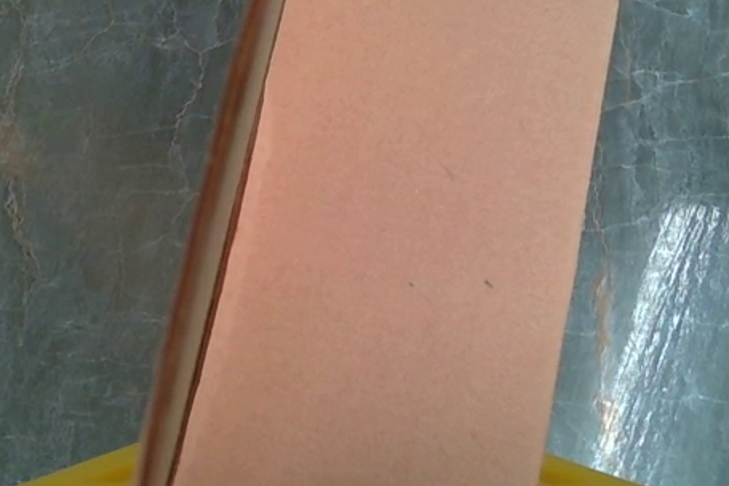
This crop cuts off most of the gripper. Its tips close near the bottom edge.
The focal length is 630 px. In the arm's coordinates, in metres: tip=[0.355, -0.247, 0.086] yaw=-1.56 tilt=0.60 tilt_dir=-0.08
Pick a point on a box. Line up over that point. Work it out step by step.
Box: at (427, 175)
Spot straight below the gripper: (331, 472)
Error right in the image ~ 0.009 m
Error up in the image ~ 0.038 m
Image right, in the arm's axes = (cos(yaw), sin(yaw)) = (cos(-1.56), sin(-1.56)) = (0.011, -1.000)
Image up, in the arm's axes = (-sin(yaw), cos(yaw)) = (1.000, 0.011)
Move = error right * image right + error up * image up = 0.009 * (0.011, -1.000) + 0.038 * (1.000, 0.011) = (0.038, -0.009) m
Target = tip + move = (0.355, -0.247) + (0.038, -0.009) = (0.393, -0.256) m
Distance to move = sqrt(0.038**2 + (-0.009)**2) = 0.039 m
Lined up before the move (within 0.02 m)? 0.039 >= 0.02, so no
